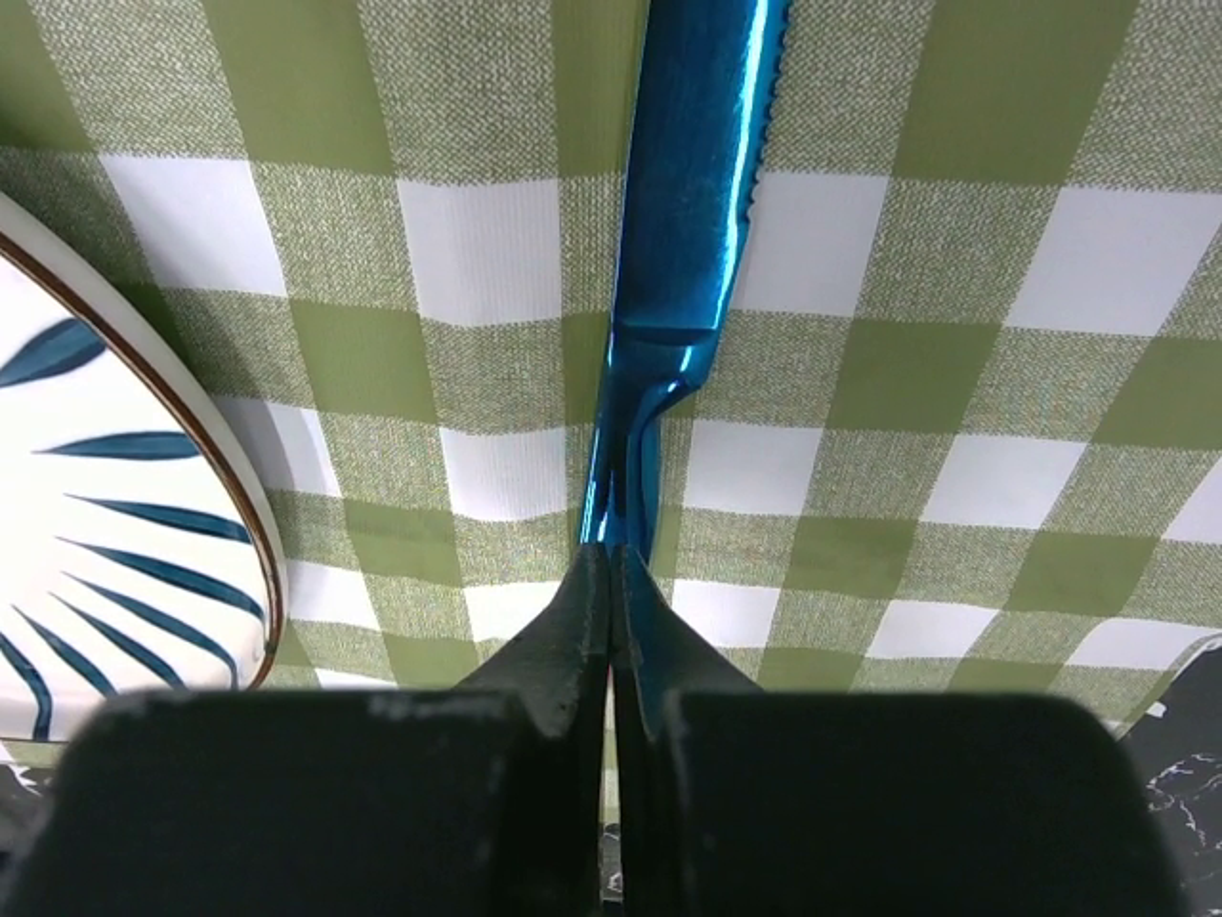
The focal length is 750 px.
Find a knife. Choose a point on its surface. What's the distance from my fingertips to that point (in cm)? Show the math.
Where the fingertips would meet: at (609, 564), depth ≈ 14.9 cm
Knife: at (688, 230), depth ≈ 11.7 cm
Ahead = object depth − fingertip depth = 11.7 − 14.9 = -3.2 cm
Right of the fingertips ≈ 1.3 cm
Down from the fingertips ≈ -5.6 cm
Total distance = √(ahead² + right² + down²) = √((-3.2)² + 1.3² + (-5.6)²) = 6.6 cm
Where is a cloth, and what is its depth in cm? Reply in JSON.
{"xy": [955, 383], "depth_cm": 13.5}
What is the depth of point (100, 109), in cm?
11.2
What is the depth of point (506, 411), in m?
0.143
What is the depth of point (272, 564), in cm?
15.7
